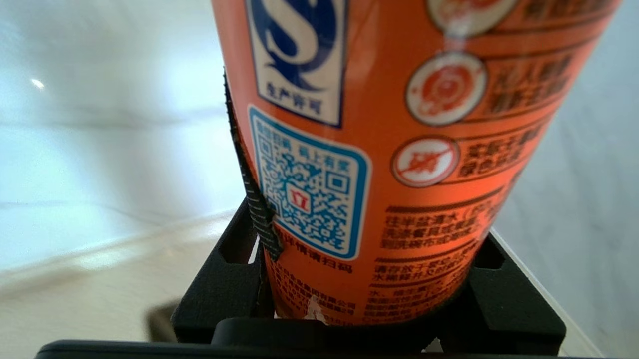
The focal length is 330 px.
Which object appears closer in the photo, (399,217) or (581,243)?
(399,217)

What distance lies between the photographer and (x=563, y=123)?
0.461 meters

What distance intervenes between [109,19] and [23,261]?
0.377m

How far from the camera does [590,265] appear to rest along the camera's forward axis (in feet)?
1.569

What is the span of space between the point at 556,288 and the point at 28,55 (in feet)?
2.457

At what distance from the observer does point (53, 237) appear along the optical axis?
1.431 ft

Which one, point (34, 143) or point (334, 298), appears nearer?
point (334, 298)

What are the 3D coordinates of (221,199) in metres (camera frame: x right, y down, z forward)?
(-0.163, 0.026, 0.533)

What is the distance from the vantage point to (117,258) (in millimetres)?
522

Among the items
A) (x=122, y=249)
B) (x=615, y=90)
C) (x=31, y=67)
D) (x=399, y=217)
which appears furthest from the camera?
(x=122, y=249)

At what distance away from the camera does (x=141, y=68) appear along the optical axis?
32.3cm

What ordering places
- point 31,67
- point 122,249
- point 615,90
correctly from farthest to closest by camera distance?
point 122,249, point 615,90, point 31,67

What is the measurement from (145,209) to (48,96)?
21.2 centimetres

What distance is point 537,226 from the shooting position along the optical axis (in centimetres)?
53.9

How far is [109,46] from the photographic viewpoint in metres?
0.295

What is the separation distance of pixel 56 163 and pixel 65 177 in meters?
0.026

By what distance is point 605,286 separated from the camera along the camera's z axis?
467 millimetres

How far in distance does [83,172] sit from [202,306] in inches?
16.01

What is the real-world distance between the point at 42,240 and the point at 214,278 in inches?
19.72

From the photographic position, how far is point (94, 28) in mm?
280

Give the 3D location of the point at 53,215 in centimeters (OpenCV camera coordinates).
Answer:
(-34.1, 4.2, 41.0)

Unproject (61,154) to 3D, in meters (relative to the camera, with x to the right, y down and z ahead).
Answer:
(-0.286, -0.031, 0.354)

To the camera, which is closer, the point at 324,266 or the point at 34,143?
the point at 324,266
